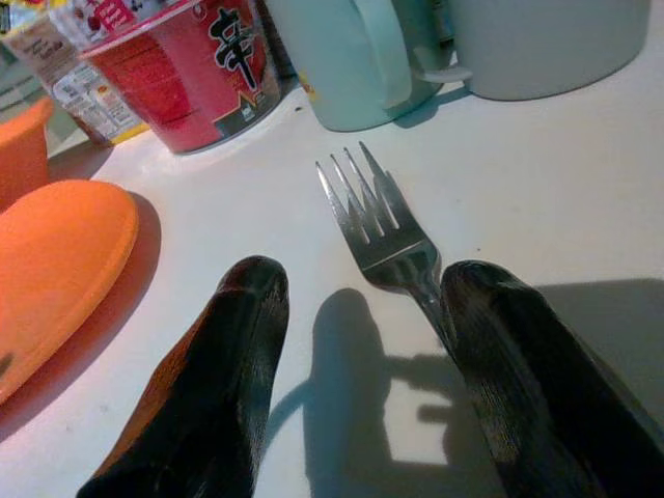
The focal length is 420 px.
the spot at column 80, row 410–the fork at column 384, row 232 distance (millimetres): 127
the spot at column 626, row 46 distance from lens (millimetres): 167
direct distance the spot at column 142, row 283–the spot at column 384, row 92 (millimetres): 146
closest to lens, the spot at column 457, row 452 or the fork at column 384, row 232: spot at column 457, row 452
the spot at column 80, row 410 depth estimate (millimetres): 151
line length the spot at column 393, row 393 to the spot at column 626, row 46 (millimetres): 166
